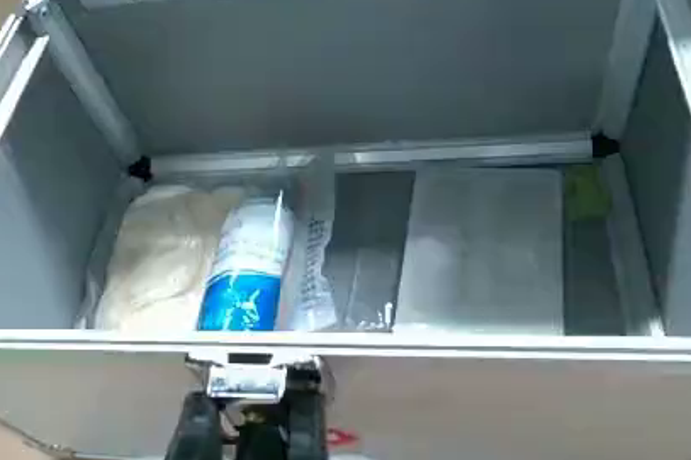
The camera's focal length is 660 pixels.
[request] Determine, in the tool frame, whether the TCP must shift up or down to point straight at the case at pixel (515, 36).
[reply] It's up in the gripper's frame.
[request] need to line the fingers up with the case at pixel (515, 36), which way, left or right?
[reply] It's right for the case at pixel (515, 36).
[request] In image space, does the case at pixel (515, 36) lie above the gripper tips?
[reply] Yes.
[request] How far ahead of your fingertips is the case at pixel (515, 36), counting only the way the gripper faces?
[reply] Roughly 118 millimeters ahead of the tips.
